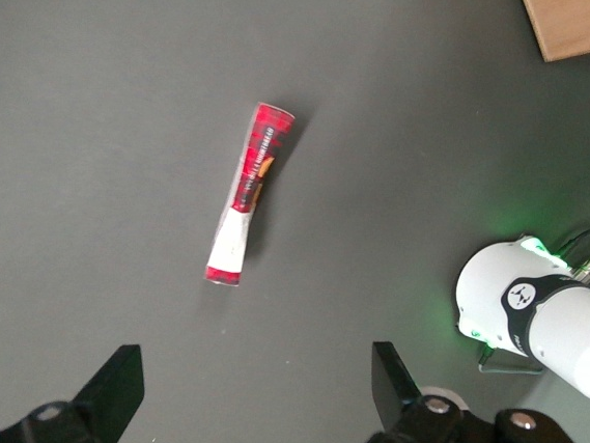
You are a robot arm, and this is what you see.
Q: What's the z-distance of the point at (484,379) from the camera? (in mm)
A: 706 millimetres
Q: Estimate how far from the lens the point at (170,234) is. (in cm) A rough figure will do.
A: 55 centimetres
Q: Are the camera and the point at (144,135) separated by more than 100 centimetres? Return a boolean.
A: false
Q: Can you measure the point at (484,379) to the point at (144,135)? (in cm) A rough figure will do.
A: 68 centimetres
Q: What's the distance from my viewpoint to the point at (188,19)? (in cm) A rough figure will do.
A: 49 centimetres
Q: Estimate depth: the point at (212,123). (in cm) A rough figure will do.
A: 53 centimetres
